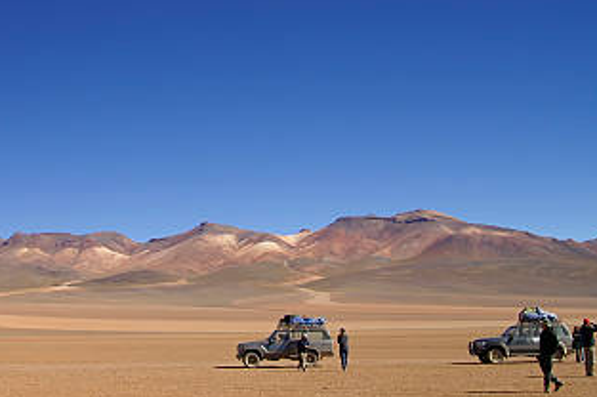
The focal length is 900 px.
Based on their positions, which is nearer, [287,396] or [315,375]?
[287,396]

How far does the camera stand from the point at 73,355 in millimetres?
40251

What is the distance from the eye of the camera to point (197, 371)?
31509 millimetres

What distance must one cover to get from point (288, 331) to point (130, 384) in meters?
10.4

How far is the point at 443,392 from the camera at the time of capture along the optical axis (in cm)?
2400

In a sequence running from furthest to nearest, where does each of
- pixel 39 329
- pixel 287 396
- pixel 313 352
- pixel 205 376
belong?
pixel 39 329 > pixel 313 352 > pixel 205 376 > pixel 287 396

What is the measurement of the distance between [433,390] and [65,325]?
60.2 m

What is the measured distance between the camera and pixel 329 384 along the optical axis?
2664 centimetres

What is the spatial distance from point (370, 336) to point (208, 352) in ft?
50.8

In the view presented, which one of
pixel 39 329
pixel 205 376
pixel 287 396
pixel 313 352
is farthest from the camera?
pixel 39 329

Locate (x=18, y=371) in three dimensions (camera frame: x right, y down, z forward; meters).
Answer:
(-9.91, 6.11, 31.42)

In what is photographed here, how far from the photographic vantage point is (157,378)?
2819 cm

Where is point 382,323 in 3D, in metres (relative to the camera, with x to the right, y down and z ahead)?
(6.97, 10.53, 78.20)

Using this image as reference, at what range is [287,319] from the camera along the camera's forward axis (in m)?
35.2

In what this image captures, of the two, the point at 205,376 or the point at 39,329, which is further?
the point at 39,329

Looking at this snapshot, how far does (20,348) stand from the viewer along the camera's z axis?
46250 millimetres

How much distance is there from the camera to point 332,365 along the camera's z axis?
113 ft

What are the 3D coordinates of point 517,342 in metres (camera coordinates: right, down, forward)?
(8.24, 5.42, 35.58)

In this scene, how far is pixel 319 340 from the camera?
34.8 metres

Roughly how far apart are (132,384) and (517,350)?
15903mm

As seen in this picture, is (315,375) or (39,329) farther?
(39,329)

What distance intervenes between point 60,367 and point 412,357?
1415 cm

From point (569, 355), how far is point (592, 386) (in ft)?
38.7
